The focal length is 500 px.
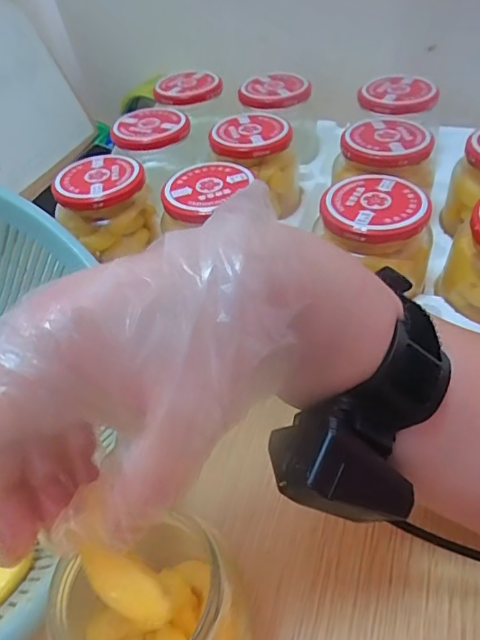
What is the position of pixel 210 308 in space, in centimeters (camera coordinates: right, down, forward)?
(-0.9, -0.4, 15.8)

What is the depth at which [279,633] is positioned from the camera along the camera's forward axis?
0.281 m

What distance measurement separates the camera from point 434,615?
0.918 feet

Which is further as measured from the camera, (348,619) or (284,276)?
(348,619)

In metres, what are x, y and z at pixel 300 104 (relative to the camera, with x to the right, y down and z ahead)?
(0.059, -0.210, 0.492)

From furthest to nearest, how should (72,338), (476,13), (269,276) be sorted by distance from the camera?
(476,13) → (269,276) → (72,338)

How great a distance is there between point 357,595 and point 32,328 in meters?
0.248

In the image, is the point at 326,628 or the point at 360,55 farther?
the point at 360,55

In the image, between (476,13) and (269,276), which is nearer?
(269,276)

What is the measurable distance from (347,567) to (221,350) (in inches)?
8.21

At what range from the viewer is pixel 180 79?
0.532 metres

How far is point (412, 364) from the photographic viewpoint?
0.703 feet

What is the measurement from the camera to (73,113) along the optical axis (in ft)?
2.114

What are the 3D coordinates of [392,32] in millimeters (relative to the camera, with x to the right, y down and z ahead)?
(141, -264, 465)

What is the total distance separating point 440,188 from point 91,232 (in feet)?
1.037

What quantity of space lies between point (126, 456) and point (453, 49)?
57.8 centimetres

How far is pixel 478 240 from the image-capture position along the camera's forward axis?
310 mm

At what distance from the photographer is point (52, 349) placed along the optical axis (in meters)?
0.143

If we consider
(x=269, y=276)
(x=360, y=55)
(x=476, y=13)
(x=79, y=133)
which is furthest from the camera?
(x=79, y=133)

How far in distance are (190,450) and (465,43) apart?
576mm

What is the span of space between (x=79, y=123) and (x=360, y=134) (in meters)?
0.408

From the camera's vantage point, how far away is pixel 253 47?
1.963 feet

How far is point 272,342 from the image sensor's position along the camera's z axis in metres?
0.166
